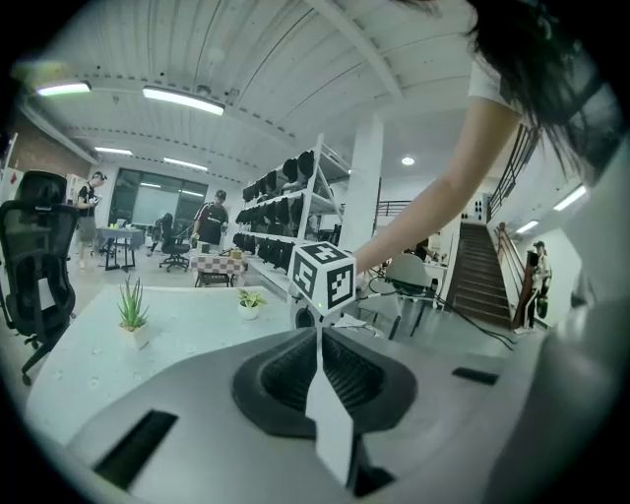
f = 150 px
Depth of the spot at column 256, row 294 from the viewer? 38.9 centimetres
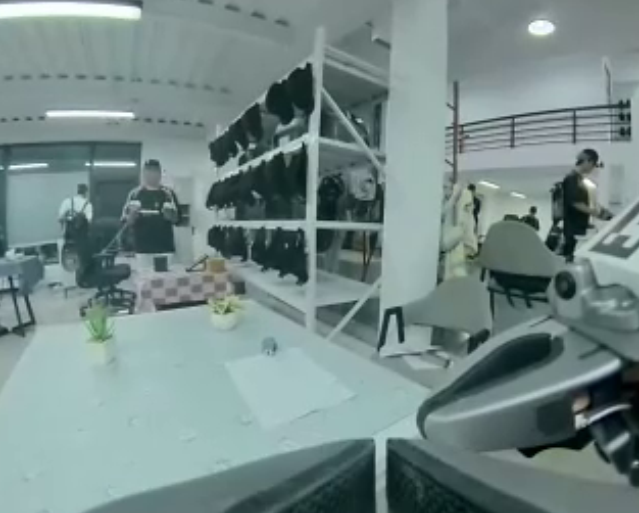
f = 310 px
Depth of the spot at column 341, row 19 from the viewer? 228.6 centimetres
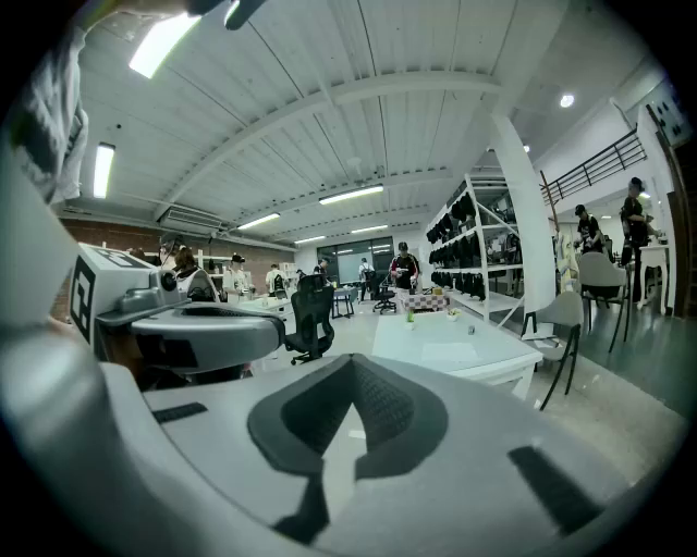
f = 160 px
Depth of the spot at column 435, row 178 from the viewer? 263.1 centimetres
